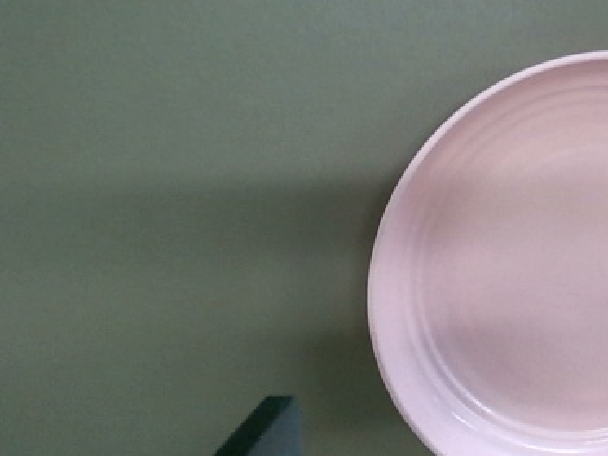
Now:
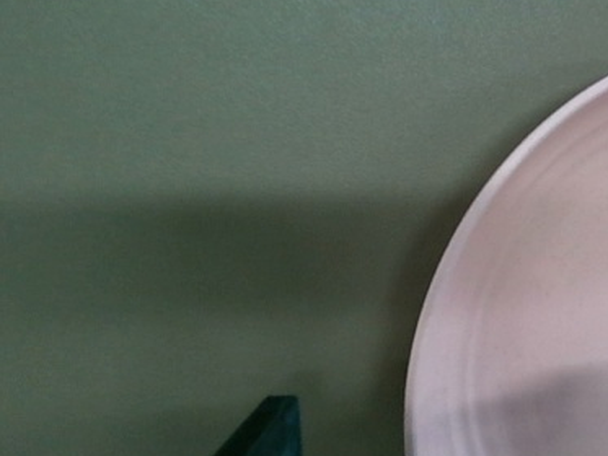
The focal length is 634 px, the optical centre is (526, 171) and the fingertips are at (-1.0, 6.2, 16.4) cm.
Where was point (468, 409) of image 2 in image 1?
[425, 333]
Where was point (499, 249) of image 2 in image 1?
[428, 211]
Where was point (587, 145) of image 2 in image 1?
[491, 131]
